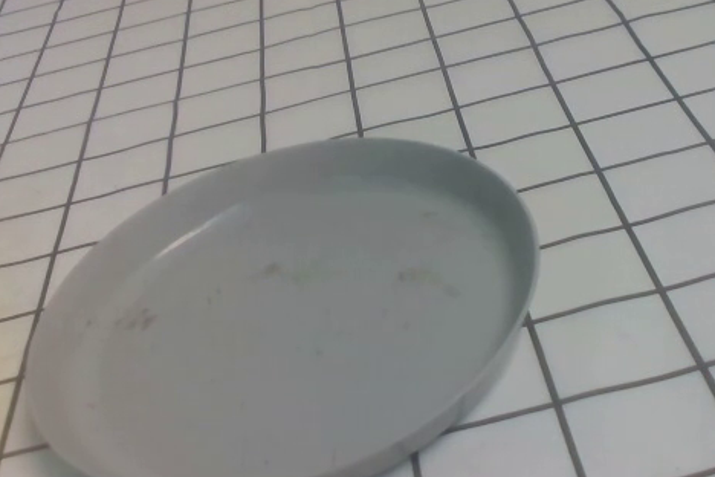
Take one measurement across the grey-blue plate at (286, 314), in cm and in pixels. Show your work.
Physical size ≈ 18.7 cm
Opposite edges: (29, 403), (536, 251)
Apparent size = √((536 - 29)² + (403 - 251)²) = 529 px
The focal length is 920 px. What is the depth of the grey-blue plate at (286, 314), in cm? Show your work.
Depth = focal length · physical size / apparent size = 920 · 18.7 / 529 = 32.5 cm
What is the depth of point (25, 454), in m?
0.33
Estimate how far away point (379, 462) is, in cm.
28.6
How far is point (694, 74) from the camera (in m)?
0.44
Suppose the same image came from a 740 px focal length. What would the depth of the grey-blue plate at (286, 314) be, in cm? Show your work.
Depth = focal length · physical size / apparent size = 740 · 18.7 / 529 = 26.2 cm
